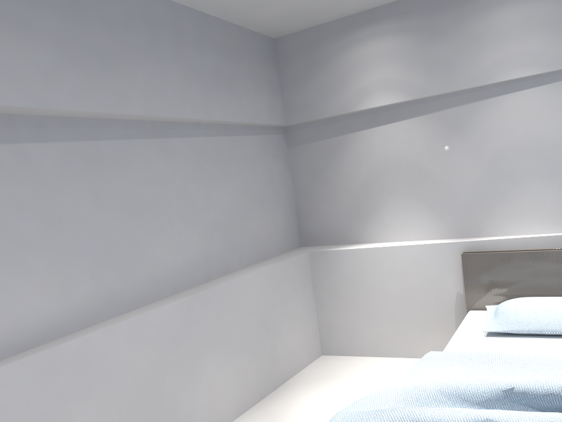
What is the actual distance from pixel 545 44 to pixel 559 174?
872 mm

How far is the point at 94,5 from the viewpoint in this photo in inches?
101

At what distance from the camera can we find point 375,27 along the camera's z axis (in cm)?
378

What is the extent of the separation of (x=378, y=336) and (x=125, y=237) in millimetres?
2211

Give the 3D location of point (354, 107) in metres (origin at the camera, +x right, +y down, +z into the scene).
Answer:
(0.60, -0.83, 3.94)

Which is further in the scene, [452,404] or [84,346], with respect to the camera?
[84,346]

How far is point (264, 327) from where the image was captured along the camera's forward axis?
3.55 metres

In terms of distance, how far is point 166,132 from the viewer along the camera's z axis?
314 centimetres

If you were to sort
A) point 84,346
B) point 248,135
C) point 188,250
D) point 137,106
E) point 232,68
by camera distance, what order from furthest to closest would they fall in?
point 248,135 > point 232,68 > point 188,250 > point 137,106 > point 84,346

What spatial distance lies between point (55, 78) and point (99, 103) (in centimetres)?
26

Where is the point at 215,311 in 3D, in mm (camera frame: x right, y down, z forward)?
(-424, 647, 3144)

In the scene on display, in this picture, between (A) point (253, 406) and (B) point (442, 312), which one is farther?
(B) point (442, 312)

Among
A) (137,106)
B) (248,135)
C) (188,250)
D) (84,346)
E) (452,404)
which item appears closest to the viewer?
(452,404)

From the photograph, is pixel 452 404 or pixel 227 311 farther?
pixel 227 311

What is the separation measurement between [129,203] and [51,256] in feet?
1.87

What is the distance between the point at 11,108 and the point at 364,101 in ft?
8.44

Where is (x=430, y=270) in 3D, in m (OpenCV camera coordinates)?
(1.13, 0.45, 3.71)

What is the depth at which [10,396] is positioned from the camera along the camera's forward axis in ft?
6.83

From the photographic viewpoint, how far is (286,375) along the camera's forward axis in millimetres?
3728

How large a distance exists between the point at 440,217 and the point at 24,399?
2.98m

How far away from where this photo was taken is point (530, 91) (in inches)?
132

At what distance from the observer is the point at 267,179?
13.4ft

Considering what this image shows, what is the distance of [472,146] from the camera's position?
3.60m
